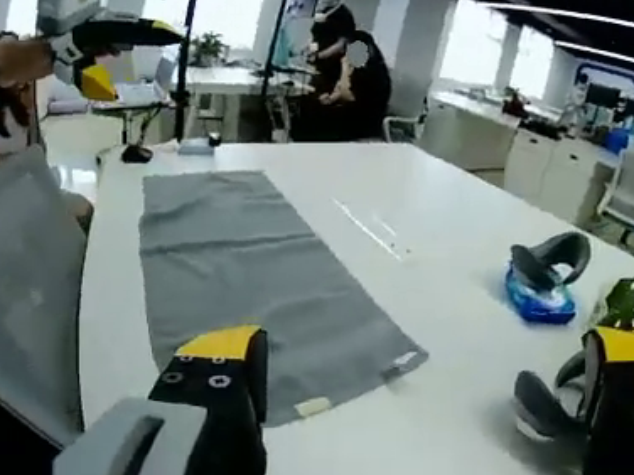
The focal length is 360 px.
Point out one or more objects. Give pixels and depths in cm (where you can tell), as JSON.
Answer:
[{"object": "gray chair", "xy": [0, 287]}, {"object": "white table", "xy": [413, 455], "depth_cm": 32.3}]

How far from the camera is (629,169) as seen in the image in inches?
69.72

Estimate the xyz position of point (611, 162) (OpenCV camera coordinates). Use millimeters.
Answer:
(2224, -504, 1999)

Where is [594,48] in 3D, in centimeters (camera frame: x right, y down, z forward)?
(461.8, -317.6, 405.2)

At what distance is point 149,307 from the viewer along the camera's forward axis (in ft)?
1.567

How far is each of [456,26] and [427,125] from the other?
99.97 inches

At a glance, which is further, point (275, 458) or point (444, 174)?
point (444, 174)

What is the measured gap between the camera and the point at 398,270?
0.636 meters

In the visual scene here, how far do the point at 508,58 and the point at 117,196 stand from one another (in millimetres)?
6060

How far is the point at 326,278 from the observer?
1.949ft

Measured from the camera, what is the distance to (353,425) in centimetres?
35.9

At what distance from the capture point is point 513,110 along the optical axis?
10.783 feet

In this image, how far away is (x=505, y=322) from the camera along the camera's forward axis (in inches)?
20.15

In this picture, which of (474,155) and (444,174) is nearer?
(444,174)

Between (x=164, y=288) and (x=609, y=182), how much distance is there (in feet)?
9.807

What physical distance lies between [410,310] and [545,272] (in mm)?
234

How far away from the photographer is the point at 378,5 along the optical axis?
4527 millimetres

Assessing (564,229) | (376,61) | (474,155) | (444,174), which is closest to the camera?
(564,229)
